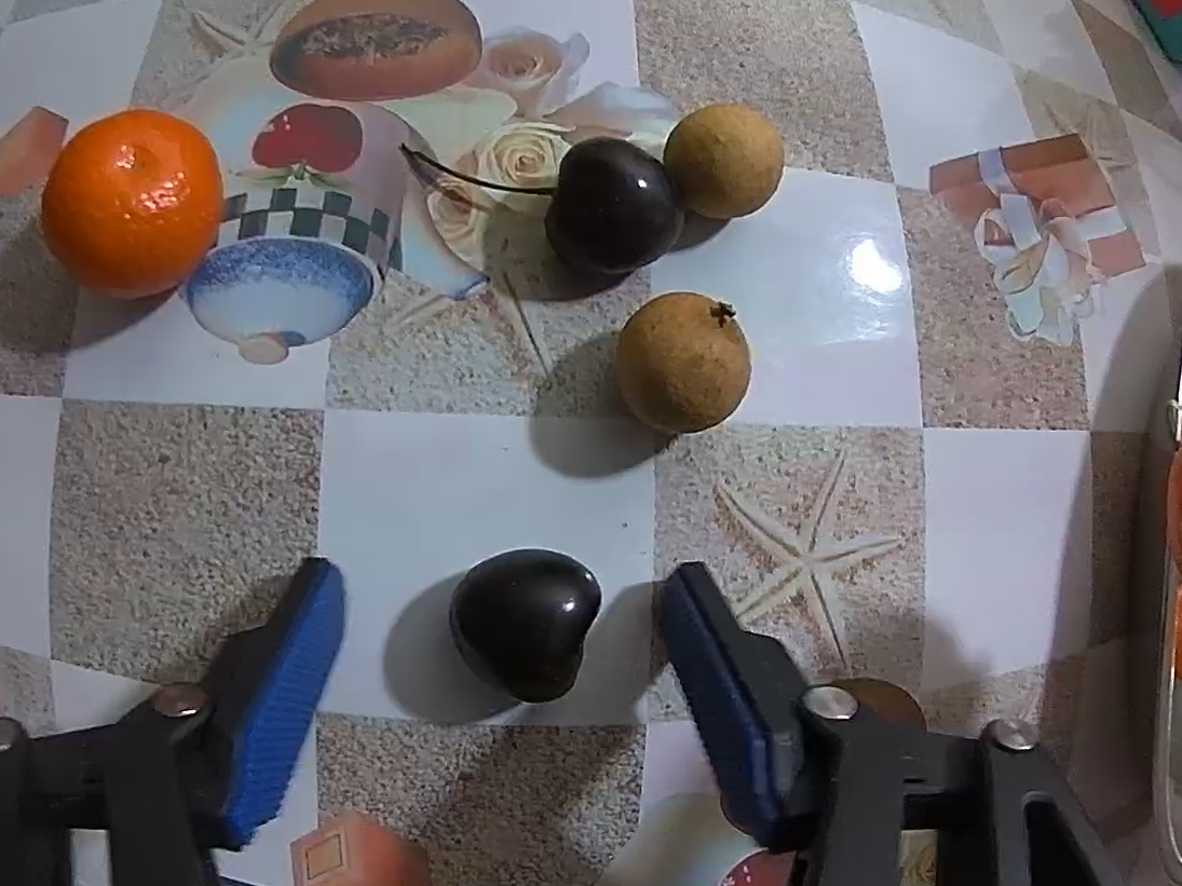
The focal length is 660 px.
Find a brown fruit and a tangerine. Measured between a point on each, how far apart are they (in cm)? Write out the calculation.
Brown fruit: at (680, 344), depth ≈ 11.0 cm
Tangerine: at (135, 183), depth ≈ 10.8 cm
Difference across the image ≈ 10.5 cm
Depth difference = 11.0 - 10.8 = 0.2 cm
Straight-line distance = sqrt(difference across the image^2 + depth difference^2) = sqrt(10.5^2 + 0.2^2) = 10.5 cm
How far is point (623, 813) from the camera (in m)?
0.116
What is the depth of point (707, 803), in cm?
11.6
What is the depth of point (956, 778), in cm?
5.8
